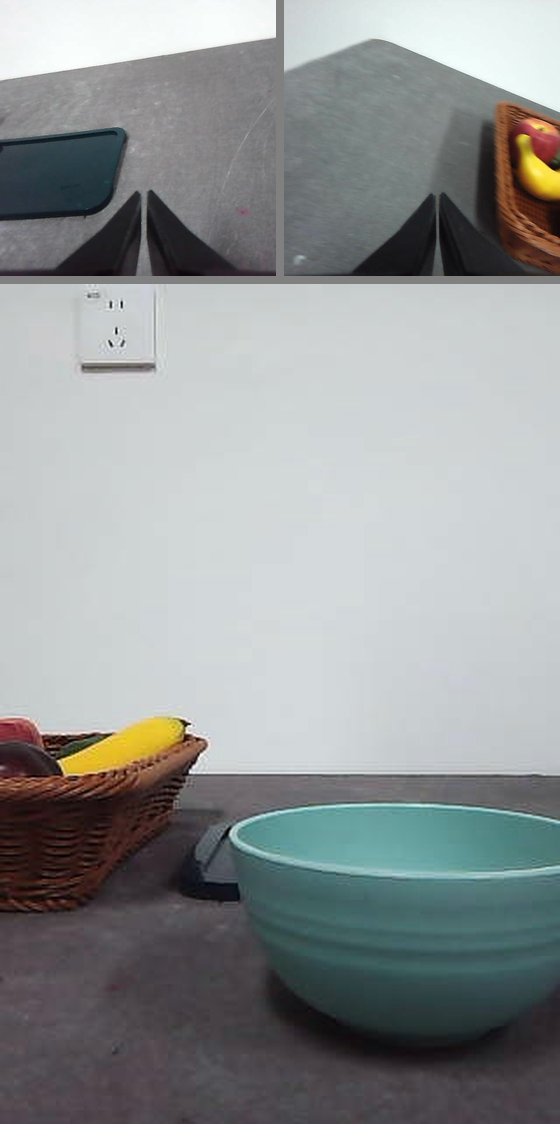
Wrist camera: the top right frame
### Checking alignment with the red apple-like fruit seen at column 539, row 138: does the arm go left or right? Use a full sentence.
To center on the red apple-like fruit seen at column 539, row 138, the arm must translate right.

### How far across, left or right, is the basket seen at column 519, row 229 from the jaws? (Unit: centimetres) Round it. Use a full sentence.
The lateral offset of the basket seen at column 519, row 229 from the gripper fingertips is 7 centimeters to the right.

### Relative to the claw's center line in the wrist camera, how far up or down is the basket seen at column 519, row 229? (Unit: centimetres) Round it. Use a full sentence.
Looking through the wrist camera, the vertical separation between the gripper's forward line and the basket seen at column 519, row 229 is 7 centimeters down.

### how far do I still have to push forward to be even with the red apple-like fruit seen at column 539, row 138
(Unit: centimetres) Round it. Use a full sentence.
In the gripper's forward direction, the gap from the tips to the red apple-like fruit seen at column 539, row 138 measures 22 centimeters.

